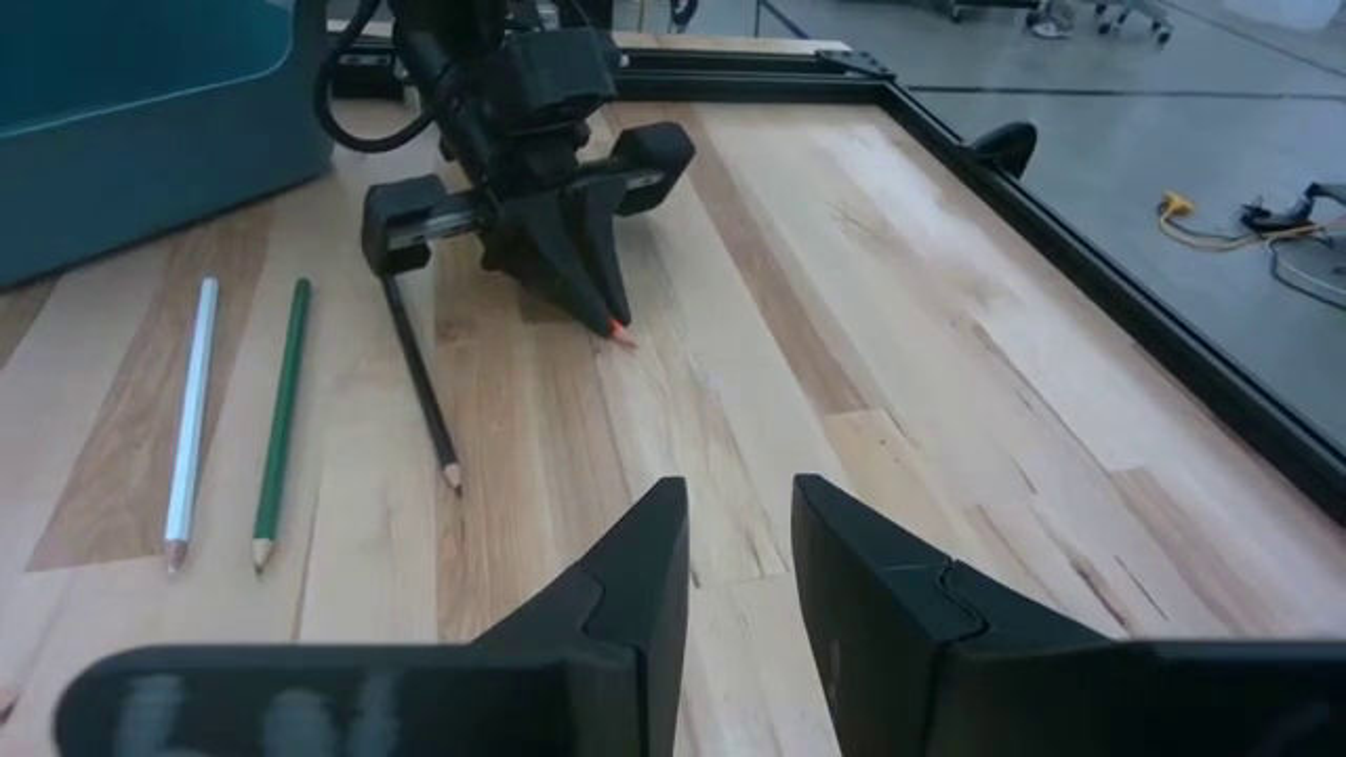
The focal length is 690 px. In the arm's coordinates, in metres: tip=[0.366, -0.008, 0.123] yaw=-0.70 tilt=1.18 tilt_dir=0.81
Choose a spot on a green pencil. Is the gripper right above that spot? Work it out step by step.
Green pencil: pixel (274, 480)
Spot straight below the gripper: below the picture
Error right in the picture ≈ -0.149 m
Error up in the picture ≈ 0.101 m
Picture right, in the arm's axes = (cos(yaw), sin(yaw)) = (cos(-0.70), sin(-0.70)) = (0.765, -0.644)
Picture up, in the arm's axes = (-sin(yaw), cos(yaw)) = (0.644, 0.765)
Move = error right * picture right + error up * picture up = -0.149 * (0.765, -0.644) + 0.101 * (0.644, 0.765) = (-0.049, 0.173) m
Goal = tip + move = (0.366, -0.008) + (-0.049, 0.173) = (0.317, 0.165) m
Length of the move = sqrt((-0.049)^2 + 0.173^2) = 0.180 m
Lined up (within 0.02 m)? 0.180 >= 0.02, so no
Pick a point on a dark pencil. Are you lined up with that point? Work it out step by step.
Dark pencil: pixel (417, 371)
Spot straight below the gripper: below the picture
Error right in the picture ≈ -0.112 m
Error up in the picture ≈ 0.169 m
Picture right, in the arm's axes = (cos(yaw), sin(yaw)) = (cos(-0.70), sin(-0.70)) = (0.765, -0.644)
Picture up, in the arm's axes = (-sin(yaw), cos(yaw)) = (0.644, 0.765)
Move = error right * picture right + error up * picture up = -0.112 * (0.765, -0.644) + 0.169 * (0.644, 0.765) = (0.023, 0.201) m
Goal = tip + move = (0.366, -0.008) + (0.023, 0.201) = (0.389, 0.193) m
Length of the move = sqrt(0.023^2 + 0.201^2) = 0.202 m
Lined up (within 0.02 m)? 0.202 >= 0.02, so no
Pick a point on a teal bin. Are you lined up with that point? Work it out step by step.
Teal bin: pixel (156, 118)
Spot straight below the gripper: below the picture
Error right in the picture ≈ -0.257 m
Error up in the picture ≈ 0.262 m
Picture right, in the arm's axes = (cos(yaw), sin(yaw)) = (cos(-0.70), sin(-0.70)) = (0.765, -0.644)
Picture up, in the arm's axes = (-sin(yaw), cos(yaw)) = (0.644, 0.765)
Move = error right * picture right + error up * picture up = -0.257 * (0.765, -0.644) + 0.262 * (0.644, 0.765) = (-0.028, 0.366) m
Goal = tip + move = (0.366, -0.008) + (-0.028, 0.366) = (0.338, 0.358) m
Length of the move = sqrt((-0.028)^2 + 0.366^2) = 0.367 m
Lined up (within 0.02 m)? 0.367 >= 0.02, so no
